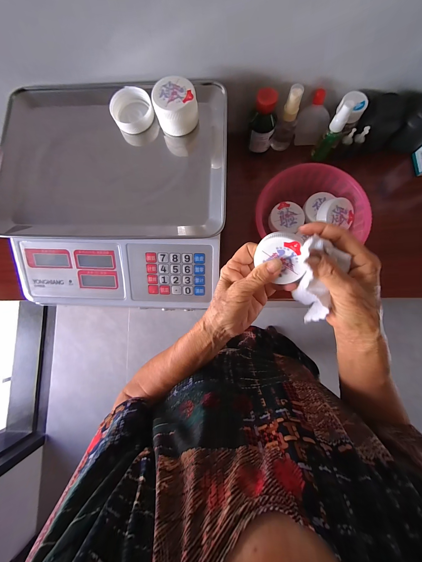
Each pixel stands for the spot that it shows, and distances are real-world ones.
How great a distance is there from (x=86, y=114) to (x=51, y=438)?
1604 mm

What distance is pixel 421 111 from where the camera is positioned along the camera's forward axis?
0.336 m

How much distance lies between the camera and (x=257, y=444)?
0.205m

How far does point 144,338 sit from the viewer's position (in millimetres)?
1309

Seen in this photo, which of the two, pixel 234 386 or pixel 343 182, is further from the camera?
pixel 343 182

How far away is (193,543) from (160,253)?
28.8 centimetres

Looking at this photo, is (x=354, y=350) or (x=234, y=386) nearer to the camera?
(x=354, y=350)

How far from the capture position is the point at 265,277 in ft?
0.781

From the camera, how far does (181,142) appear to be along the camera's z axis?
0.323m

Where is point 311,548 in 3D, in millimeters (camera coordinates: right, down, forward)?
(64, 171, 138)

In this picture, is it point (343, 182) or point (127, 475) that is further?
point (343, 182)

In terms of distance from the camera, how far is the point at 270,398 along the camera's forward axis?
0.832ft

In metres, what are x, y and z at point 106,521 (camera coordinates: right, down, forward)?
(-0.077, 0.177, 0.160)

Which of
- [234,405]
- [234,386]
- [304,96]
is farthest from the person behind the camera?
[304,96]

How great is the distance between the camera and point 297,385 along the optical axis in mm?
272

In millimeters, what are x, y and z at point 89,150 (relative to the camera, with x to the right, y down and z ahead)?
(-185, -198, 329)

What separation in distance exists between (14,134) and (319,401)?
0.565 metres

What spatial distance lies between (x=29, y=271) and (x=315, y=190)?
49.8cm

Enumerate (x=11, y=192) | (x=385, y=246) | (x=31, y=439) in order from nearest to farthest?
(x=11, y=192), (x=385, y=246), (x=31, y=439)

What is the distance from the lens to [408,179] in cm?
41.9

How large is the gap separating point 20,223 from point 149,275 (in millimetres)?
198

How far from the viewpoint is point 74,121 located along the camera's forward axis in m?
0.333

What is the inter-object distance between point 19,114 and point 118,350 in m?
1.247
